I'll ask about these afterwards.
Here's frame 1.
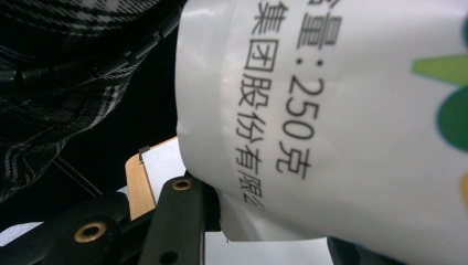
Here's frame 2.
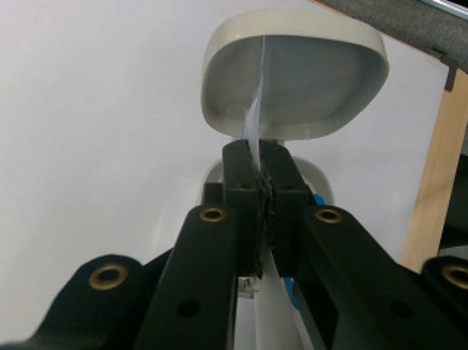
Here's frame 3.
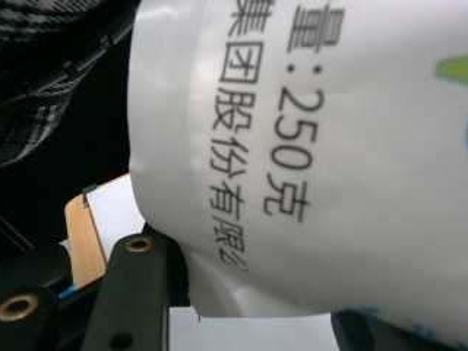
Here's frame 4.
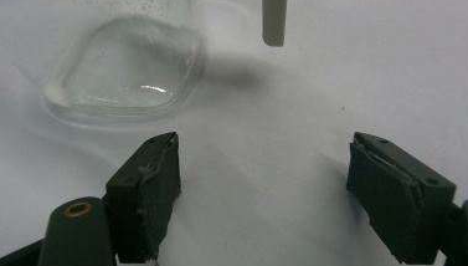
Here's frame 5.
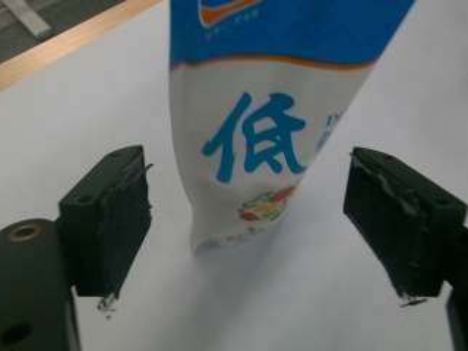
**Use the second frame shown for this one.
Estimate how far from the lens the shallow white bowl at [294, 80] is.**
around 138 mm

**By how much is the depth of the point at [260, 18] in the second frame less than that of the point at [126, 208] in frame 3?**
250 mm

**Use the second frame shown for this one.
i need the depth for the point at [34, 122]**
around 268 mm

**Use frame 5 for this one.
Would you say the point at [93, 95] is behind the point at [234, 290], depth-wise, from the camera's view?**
yes

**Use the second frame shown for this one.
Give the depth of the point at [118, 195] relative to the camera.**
around 259 mm

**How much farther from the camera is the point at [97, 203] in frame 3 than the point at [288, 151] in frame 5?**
262 mm

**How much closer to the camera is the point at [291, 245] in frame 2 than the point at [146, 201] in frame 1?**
241 mm

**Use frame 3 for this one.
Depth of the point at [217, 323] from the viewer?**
around 202 mm

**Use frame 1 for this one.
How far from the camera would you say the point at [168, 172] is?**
around 348 mm

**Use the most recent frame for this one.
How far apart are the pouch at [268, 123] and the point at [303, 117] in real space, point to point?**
around 12 mm

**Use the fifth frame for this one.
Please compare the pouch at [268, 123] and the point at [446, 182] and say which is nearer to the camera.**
the pouch at [268, 123]

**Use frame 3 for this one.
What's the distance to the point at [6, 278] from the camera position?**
around 347 mm

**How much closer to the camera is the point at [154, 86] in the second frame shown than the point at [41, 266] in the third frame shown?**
62 mm

